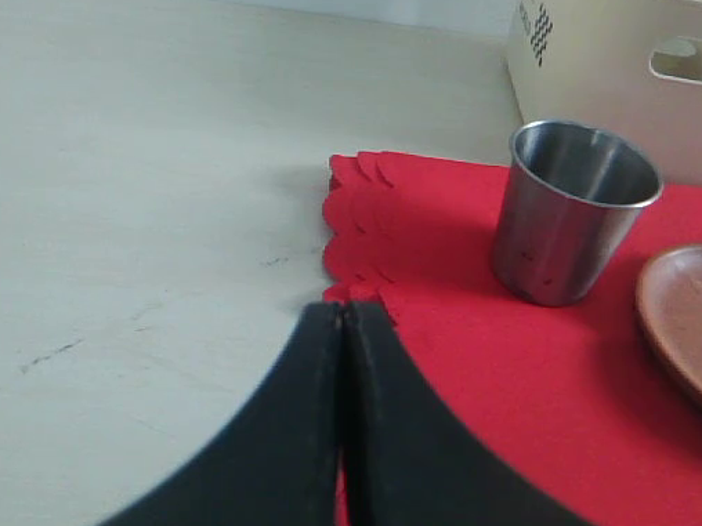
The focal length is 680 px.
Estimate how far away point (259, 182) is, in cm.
42.4
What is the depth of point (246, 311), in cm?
33.6
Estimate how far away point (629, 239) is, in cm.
40.2
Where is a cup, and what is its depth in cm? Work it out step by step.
Pixel: (582, 184)
Edges: (500, 279), (610, 132)
Size in pixels = sqrt((610 - 500)^2 + (279 - 132)^2) = 184 px
Real size ≈ 9.5 cm
Depth = focal length * real size / size in pixels = 680 * 9.5 / 184 = 35.1 cm
